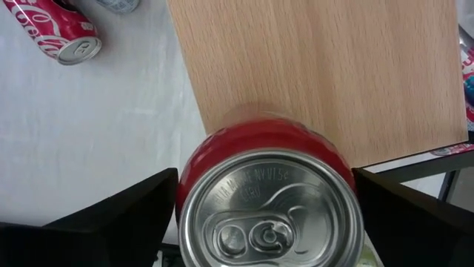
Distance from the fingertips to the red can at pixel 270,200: 35 mm.
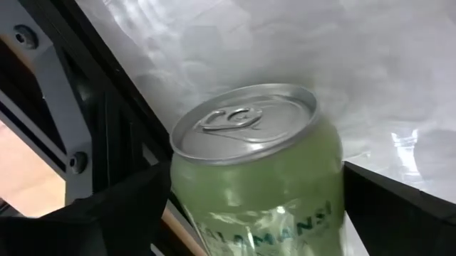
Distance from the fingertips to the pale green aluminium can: 35 mm.
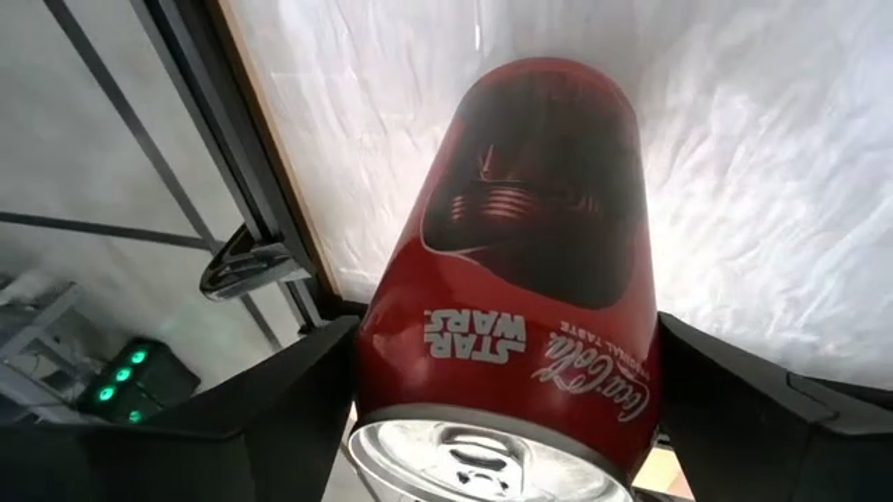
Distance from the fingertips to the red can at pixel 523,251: 31 mm.
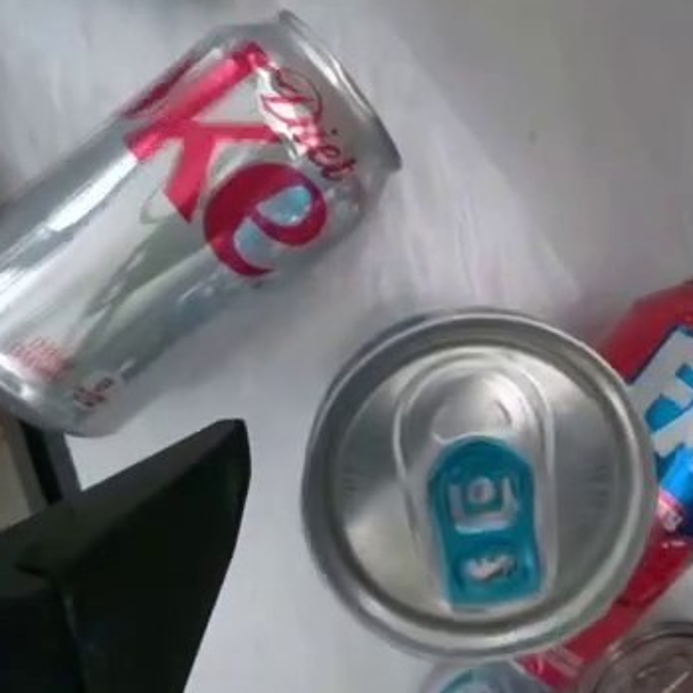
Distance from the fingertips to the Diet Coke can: 97 mm.
